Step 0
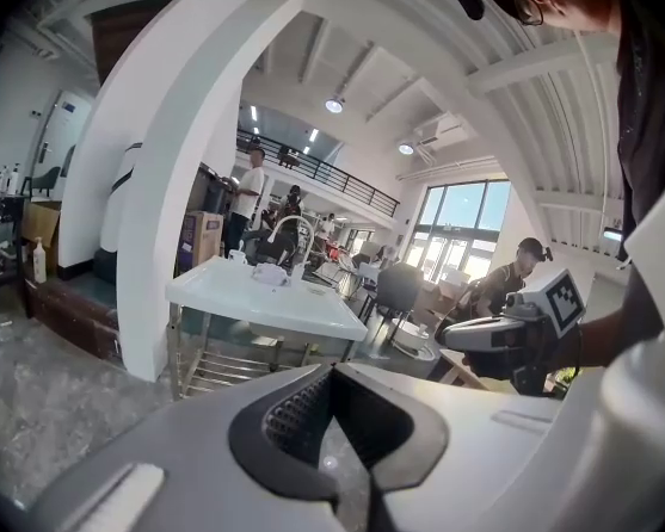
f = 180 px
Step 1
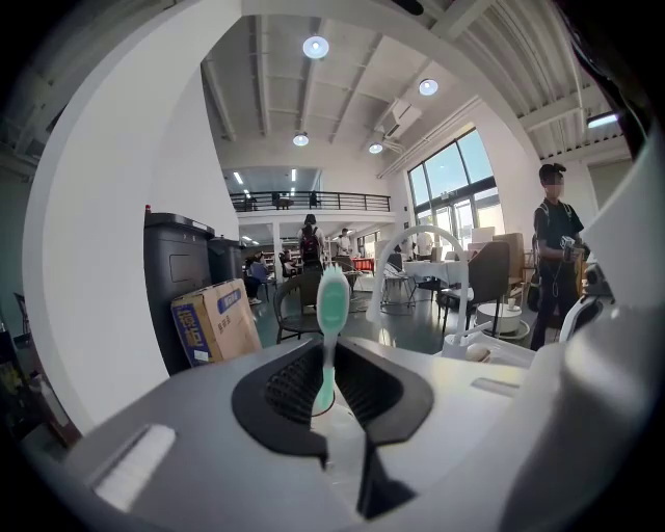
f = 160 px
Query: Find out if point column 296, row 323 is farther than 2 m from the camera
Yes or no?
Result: no
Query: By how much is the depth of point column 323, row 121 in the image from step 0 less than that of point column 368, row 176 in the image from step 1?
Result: 0.93 m
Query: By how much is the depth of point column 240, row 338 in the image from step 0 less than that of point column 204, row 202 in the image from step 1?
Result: 0.89 m
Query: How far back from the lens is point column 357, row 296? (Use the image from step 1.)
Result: roughly 3.12 m
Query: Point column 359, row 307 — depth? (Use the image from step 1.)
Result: roughly 2.54 m
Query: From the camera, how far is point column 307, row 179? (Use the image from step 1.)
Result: roughly 6.09 m
